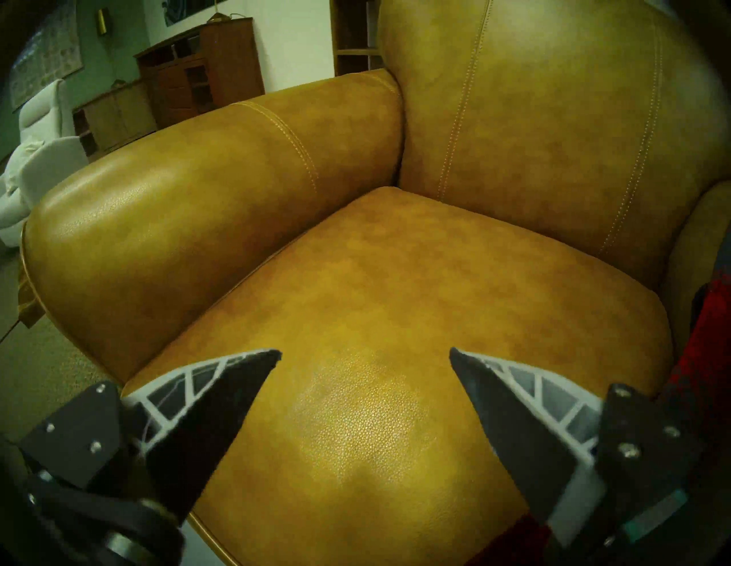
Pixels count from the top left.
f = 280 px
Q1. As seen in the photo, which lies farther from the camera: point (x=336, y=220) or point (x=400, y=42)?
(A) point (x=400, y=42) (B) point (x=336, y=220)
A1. (A)

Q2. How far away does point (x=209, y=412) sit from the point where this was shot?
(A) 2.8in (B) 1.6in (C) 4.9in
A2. (A)

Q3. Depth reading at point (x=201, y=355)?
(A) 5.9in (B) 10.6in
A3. (B)

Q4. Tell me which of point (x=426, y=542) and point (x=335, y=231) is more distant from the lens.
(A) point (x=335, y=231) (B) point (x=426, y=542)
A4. (A)

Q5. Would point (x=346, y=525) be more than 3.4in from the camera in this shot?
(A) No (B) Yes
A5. (B)

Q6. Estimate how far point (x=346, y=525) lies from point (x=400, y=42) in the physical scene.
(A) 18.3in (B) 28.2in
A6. (B)

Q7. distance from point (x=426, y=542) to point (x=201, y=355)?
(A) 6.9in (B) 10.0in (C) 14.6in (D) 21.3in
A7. (B)

